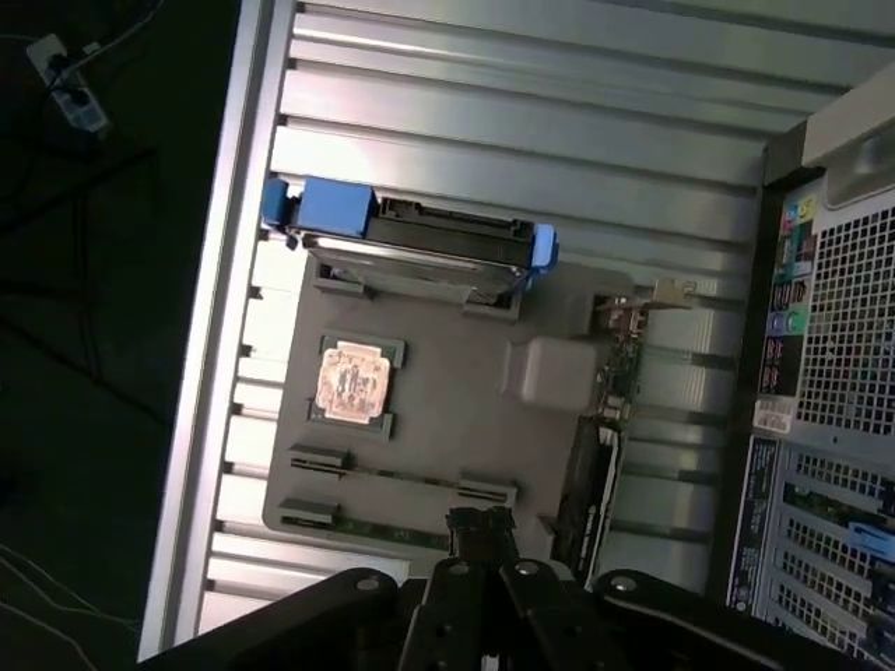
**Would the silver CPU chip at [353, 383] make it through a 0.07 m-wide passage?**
Yes

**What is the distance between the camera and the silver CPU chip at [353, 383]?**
34.9 cm

